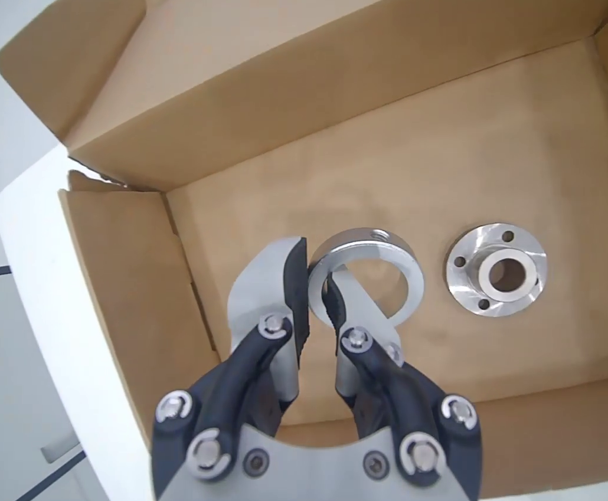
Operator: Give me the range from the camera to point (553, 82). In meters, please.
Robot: 0.148
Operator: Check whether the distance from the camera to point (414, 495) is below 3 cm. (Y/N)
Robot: N
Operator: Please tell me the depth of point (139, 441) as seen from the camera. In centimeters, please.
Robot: 26.0
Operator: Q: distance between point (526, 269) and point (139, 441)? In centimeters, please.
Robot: 35.0
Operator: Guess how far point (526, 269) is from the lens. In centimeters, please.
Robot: 14.1
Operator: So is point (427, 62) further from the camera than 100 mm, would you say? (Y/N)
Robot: Y
